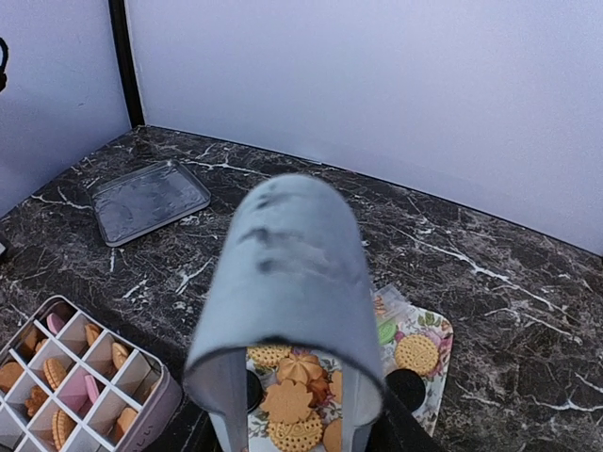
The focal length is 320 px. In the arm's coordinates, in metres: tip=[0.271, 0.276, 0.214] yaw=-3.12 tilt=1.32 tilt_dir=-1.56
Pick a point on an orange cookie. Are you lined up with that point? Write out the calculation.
Orange cookie: at (287, 400)
Where the gripper would land if lowered straight down: (294, 389)
Error right in the picture ≈ -0.001 m
Error up in the picture ≈ 0.057 m (measured parallel to the ground, though from here the point appears below the landing spot)
Picture right, in the arm's axes = (cos(yaw), sin(yaw)) = (cos(-3.12), sin(-3.12)) = (-1.000, -0.022)
Picture up, in the arm's axes = (-sin(yaw), cos(yaw)) = (0.022, -1.000)
Move = error right × picture right + error up × picture up = -0.001 × (-1.000, -0.022) + 0.057 × (0.022, -1.000) = (0.002, -0.057) m
Target = tip + move = (0.271, 0.276) + (0.002, -0.057) = (0.273, 0.219) m
Length of the move = √(0.002² + (-0.057)²) = 0.057 m
Lined up (within 0.02 m)? 0.057 ≥ 0.02, so no
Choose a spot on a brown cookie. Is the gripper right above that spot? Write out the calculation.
Brown cookie: at (36, 399)
Where the gripper would land if lowered straight down: (294, 389)
Error right in the picture ≈ -0.249 m
Error up in the picture ≈ 0.017 m (measured parallel to the ground, though from here the point appears below the landing spot)
Picture right, in the arm's axes = (cos(yaw), sin(yaw)) = (cos(-3.12), sin(-3.12)) = (-1.000, -0.022)
Picture up, in the arm's axes = (-sin(yaw), cos(yaw)) = (0.022, -1.000)
Move = error right × picture right + error up × picture up = -0.249 × (-1.000, -0.022) + 0.017 × (0.022, -1.000) = (0.249, -0.012) m
Target = tip + move = (0.271, 0.276) + (0.249, -0.012) = (0.520, 0.264) m
Length of the move = √(0.249² + (-0.012)²) = 0.249 m
Lined up (within 0.02 m)? 0.249 ≥ 0.02, so no
